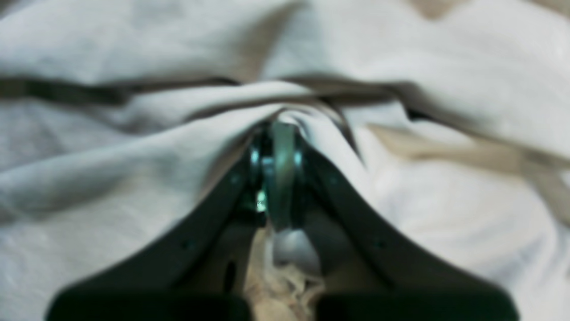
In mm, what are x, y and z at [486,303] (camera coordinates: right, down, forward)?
(31, 22, 38)

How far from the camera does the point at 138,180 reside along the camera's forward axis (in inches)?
4.85

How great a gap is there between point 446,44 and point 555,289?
15.1 cm

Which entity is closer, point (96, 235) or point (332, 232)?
point (332, 232)

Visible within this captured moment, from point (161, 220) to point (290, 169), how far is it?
3.13 inches

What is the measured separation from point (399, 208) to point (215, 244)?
0.321ft

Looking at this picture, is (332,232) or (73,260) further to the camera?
(73,260)

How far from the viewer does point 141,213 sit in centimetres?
12.7

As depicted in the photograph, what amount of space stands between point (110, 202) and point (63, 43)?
0.251 ft

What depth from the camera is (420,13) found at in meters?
0.111

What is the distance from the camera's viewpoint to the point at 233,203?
0.073 meters

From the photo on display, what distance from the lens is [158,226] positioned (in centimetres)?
12.7

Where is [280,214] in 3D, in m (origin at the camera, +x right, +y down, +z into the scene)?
(-0.002, 0.022, 0.100)

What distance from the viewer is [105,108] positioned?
0.123 meters

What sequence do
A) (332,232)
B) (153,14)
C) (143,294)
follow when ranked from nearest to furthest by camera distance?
(143,294) → (332,232) → (153,14)

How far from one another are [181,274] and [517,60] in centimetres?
15.8

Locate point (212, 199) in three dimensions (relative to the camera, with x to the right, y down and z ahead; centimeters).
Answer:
(-2.3, 1.2, 7.5)

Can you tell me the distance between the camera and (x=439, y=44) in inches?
4.43

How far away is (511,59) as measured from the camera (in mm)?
111

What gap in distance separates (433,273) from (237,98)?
104 mm

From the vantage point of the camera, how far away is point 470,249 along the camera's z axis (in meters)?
0.129

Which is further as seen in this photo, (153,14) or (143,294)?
(153,14)

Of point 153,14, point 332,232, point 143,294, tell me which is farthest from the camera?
point 153,14
